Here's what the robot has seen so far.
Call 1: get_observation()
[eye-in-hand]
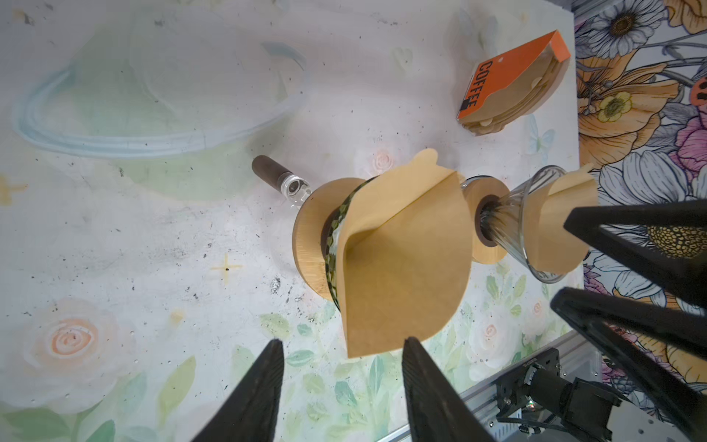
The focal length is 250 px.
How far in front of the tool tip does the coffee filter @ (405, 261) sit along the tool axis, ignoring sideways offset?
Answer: 7.9 centimeters
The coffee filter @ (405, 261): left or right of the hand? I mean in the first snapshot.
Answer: Right
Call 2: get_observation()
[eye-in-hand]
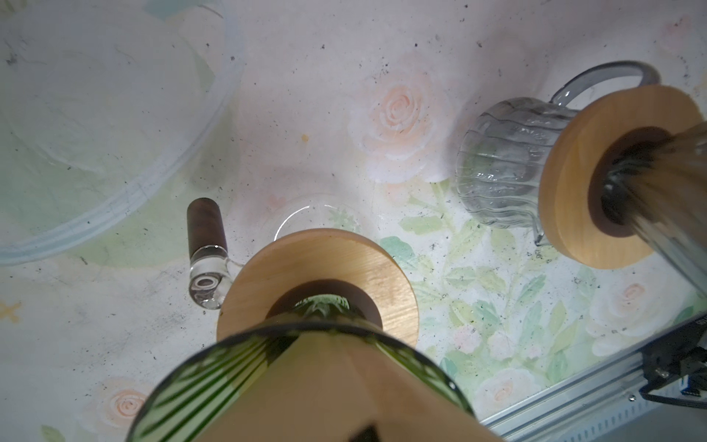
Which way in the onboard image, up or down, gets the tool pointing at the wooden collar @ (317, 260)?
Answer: Up
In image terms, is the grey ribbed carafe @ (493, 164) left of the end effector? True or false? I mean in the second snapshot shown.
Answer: False
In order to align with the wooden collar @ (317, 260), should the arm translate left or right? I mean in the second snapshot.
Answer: Left
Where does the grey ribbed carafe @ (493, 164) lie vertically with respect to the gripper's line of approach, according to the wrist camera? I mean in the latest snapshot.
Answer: Up 3.2 centimeters
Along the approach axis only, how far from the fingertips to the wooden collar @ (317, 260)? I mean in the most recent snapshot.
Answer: 3.2 centimeters
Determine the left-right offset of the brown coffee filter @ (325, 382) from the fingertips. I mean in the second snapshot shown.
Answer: Left 0.4 centimeters
